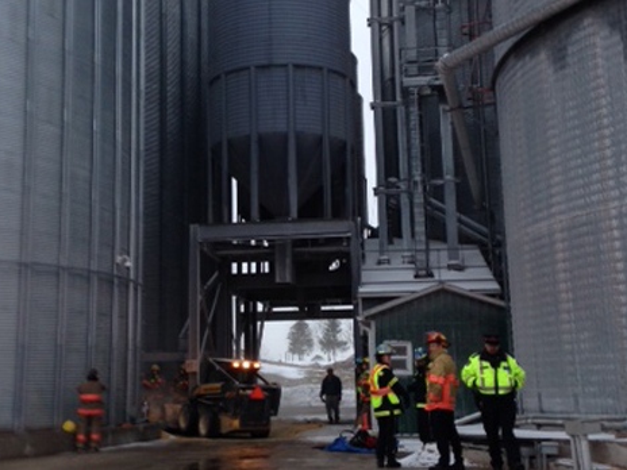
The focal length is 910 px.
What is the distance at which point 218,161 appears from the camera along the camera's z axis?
26.7m

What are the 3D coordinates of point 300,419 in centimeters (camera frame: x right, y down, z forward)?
(-42, 608, 2998)

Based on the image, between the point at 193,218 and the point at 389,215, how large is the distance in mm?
6319

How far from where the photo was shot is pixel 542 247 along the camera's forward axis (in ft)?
45.2

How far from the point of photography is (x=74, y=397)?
16219 mm

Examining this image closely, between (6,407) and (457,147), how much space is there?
16510 mm

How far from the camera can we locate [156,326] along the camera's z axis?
86.2 feet

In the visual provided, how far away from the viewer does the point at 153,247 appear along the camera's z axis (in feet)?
86.6

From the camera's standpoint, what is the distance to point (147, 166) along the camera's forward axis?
25.9 metres

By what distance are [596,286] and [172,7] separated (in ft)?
67.3

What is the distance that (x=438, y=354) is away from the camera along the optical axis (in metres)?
10.7

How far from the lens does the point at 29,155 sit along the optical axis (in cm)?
1558

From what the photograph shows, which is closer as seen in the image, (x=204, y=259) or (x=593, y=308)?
(x=593, y=308)

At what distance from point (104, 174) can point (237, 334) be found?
1526cm

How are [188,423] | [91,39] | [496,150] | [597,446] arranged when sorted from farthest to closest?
[496,150]
[188,423]
[91,39]
[597,446]

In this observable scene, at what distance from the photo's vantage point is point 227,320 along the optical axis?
92.7 ft

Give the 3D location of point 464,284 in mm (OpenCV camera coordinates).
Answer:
(3689, 1208, 22309)

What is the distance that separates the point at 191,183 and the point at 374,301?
949cm

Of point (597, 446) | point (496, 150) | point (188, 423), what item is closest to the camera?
point (597, 446)

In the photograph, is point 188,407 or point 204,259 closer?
point 188,407

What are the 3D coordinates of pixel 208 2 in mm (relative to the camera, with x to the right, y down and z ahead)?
(-3490, -7766, 30287)

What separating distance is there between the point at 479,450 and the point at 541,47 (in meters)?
6.15
